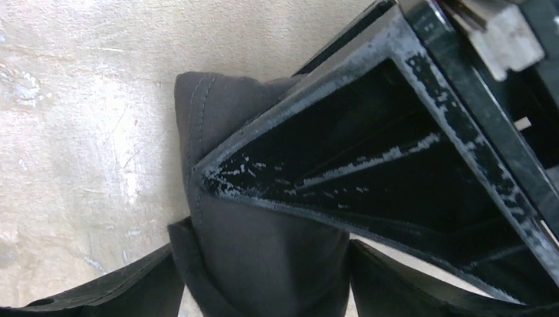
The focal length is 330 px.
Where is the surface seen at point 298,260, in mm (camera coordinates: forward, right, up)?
(116, 7, -36)

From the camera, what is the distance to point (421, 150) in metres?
0.077

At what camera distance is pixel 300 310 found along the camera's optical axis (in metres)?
0.121

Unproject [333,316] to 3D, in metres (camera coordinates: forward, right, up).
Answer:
(0.128, 0.021, -0.061)

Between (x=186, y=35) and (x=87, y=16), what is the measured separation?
3.8 centimetres

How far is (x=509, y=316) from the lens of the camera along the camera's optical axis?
0.050 m

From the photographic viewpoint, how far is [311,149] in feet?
0.298

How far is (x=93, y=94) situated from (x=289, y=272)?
0.341 ft

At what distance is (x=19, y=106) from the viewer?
0.424 feet

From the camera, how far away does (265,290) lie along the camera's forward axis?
11.6 centimetres

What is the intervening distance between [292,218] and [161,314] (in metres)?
0.053

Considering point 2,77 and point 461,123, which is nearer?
point 461,123

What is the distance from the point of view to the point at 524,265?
8.4cm

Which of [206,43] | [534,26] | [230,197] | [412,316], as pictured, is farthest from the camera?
[206,43]

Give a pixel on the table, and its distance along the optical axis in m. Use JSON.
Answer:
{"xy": [47, 128], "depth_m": 0.133}

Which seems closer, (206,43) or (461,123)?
(461,123)

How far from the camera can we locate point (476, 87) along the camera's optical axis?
0.060 m

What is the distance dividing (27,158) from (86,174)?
23mm
